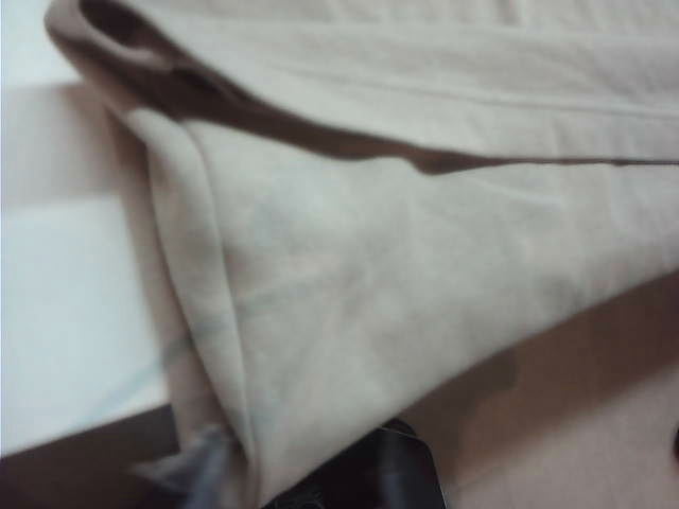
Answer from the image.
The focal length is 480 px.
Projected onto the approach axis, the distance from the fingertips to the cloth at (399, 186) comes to 8.2cm.
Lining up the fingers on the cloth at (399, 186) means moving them 2.5cm to the right and 2.4cm up.
